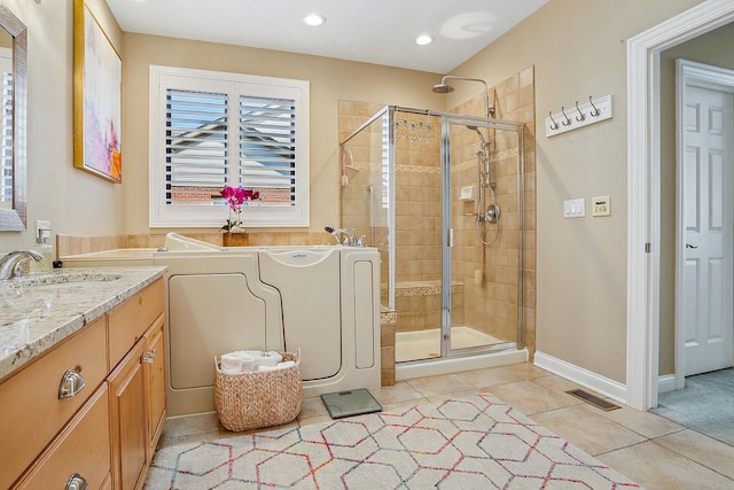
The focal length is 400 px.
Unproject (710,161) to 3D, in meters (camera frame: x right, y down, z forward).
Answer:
(2.45, -0.60, 2.83)

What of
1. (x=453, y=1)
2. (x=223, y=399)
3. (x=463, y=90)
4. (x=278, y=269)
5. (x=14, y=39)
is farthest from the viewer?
(x=463, y=90)

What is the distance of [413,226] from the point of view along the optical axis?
3115mm

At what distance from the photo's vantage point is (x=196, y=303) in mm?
2195

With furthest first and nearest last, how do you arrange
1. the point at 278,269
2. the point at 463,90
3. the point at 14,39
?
the point at 463,90, the point at 278,269, the point at 14,39

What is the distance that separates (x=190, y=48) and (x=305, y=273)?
7.66 ft

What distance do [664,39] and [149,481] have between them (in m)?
3.27

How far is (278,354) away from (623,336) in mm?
2052

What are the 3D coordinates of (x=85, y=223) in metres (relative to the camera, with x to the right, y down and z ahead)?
(-1.70, -0.13, 2.40)

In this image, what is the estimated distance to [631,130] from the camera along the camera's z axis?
2295 mm

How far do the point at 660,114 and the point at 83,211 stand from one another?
11.4 ft

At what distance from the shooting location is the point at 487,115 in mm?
3525

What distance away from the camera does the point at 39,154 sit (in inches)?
71.0

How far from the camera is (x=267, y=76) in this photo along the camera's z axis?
3.54 meters

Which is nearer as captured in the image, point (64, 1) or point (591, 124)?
point (64, 1)

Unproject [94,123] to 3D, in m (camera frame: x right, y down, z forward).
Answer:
(-1.67, -0.75, 2.44)

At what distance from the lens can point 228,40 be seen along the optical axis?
3.38 metres

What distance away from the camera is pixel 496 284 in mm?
3201

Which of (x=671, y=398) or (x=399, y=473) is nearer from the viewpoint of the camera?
(x=399, y=473)

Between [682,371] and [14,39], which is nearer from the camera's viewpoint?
[14,39]

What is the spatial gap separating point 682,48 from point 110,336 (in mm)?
3377

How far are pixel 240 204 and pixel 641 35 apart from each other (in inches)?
117

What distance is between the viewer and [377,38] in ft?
11.1
